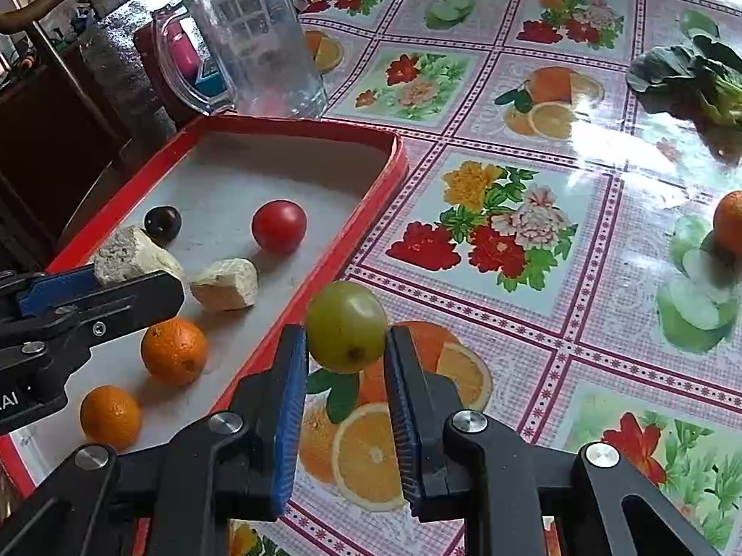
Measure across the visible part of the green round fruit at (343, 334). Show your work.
Real size ≈ 2.6 cm
Edges: (338, 372), (352, 282)
Size in pixels = sqrt((352 - 338)^2 + (372 - 282)^2) = 91 px
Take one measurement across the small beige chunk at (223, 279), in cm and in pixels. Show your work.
Real size ≈ 2.7 cm
Edges: (220, 261), (228, 309)
Size in pixels = sqrt((228 - 220)^2 + (309 - 261)^2) = 49 px
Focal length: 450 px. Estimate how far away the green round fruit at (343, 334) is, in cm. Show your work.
Depth = focal length * real size / size in pixels = 450 * 2.6 / 91 = 12.9 cm
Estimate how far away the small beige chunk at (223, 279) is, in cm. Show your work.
Depth = focal length * real size / size in pixels = 450 * 2.7 / 49 = 24.8 cm
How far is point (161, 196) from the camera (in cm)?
34.9
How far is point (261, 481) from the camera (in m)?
0.07
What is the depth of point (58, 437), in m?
0.21
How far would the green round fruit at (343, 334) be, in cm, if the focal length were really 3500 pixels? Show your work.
Depth = focal length * real size / size in pixels = 3500 * 2.6 / 91 = 100.0 cm
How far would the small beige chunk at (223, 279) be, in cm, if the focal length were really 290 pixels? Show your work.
Depth = focal length * real size / size in pixels = 290 * 2.7 / 49 = 16.0 cm
